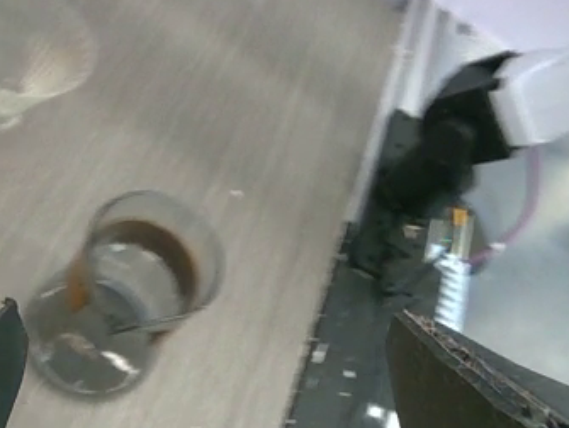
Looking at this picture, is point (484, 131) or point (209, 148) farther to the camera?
point (209, 148)

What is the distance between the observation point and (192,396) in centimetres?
44.1

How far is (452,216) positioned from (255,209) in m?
0.216

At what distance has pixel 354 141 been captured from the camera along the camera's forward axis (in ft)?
2.105

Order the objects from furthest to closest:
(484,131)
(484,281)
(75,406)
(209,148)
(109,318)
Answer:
(484,281)
(209,148)
(484,131)
(75,406)
(109,318)

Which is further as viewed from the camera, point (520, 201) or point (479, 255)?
point (520, 201)

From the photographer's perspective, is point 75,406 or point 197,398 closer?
point 75,406

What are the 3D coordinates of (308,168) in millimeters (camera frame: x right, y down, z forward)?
(20, -39, 595)

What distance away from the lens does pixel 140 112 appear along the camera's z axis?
0.531 m

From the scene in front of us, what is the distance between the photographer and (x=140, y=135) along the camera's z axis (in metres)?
0.522

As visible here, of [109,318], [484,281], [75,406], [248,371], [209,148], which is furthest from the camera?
[484,281]

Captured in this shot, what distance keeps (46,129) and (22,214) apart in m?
0.075

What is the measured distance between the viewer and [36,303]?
1.370 feet

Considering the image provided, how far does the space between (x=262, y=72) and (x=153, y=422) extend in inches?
13.46

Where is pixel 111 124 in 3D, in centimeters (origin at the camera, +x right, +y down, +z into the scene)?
(-13.5, -6.9, 51.2)

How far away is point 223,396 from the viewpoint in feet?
1.484

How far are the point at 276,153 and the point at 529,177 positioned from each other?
0.319 metres

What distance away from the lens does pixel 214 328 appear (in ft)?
1.554

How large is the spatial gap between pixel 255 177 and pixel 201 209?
6.6cm

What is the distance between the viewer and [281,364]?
48.8 cm

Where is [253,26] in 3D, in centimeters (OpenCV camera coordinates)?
(-3.1, -18.0, 65.0)

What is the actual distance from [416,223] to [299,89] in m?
0.166

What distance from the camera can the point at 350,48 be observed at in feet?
2.327
